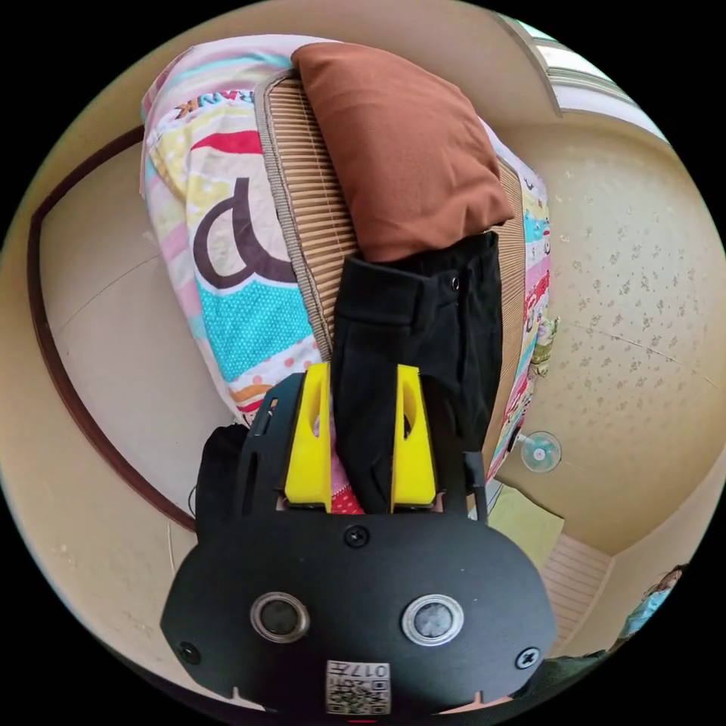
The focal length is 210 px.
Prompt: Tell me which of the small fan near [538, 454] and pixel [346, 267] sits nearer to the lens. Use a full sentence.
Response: Out of the small fan near [538, 454] and pixel [346, 267], closest to the camera is pixel [346, 267].

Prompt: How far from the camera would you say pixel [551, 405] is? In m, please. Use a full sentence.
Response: The distance between the lens and pixel [551, 405] is 1.35 m.

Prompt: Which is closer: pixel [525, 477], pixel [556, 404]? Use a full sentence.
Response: Comparing pixel [525, 477] with pixel [556, 404], the nearer to the camera is pixel [556, 404].

